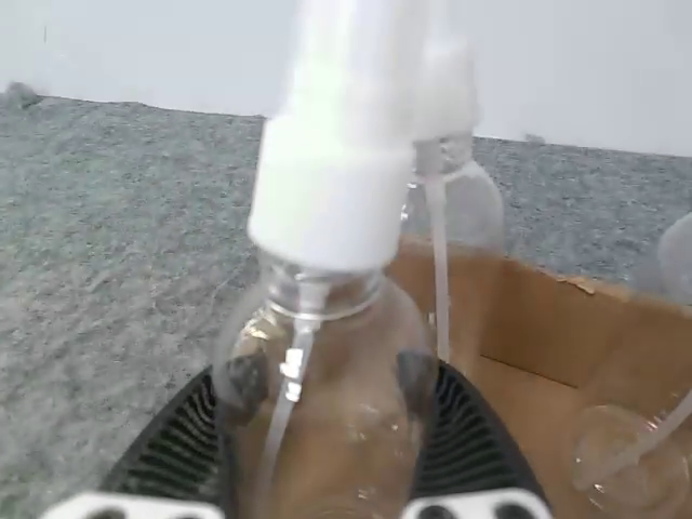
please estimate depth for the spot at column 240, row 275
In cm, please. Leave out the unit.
23
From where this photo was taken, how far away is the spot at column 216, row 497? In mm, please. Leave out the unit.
82
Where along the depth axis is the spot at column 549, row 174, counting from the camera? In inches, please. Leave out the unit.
11
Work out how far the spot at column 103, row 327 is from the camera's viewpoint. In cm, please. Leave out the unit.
21
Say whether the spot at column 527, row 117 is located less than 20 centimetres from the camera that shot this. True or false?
False
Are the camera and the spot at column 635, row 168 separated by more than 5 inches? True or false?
True
